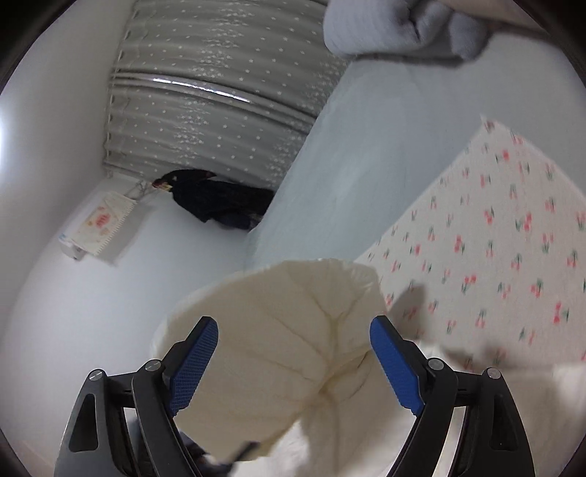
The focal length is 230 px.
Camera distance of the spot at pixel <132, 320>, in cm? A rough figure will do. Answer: Maybe 128 centimetres.
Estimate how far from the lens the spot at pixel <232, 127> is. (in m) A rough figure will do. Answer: The camera is 1.68 metres from the spot at pixel <232, 127>.
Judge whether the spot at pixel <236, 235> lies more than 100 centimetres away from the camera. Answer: yes
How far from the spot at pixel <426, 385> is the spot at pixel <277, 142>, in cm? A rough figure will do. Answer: Roughly 202 centimetres in a straight line.
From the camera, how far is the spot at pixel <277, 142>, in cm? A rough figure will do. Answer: 179 centimetres from the camera.
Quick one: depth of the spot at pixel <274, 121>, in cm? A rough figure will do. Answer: I'd estimate 166 centimetres.
